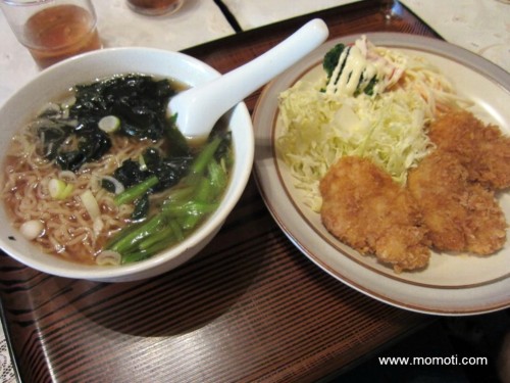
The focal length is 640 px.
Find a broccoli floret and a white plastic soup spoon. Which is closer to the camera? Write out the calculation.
Broccoli floret: at (333, 58), depth ≈ 52.6 cm
White plastic soup spoon: at (241, 82), depth ≈ 44.6 cm
Depths: 44.6 < 52.6
Answer: white plastic soup spoon
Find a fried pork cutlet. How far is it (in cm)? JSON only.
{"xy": [373, 213], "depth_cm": 45.8}
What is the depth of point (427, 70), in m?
0.54
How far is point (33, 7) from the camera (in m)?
0.53
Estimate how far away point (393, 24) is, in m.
0.61
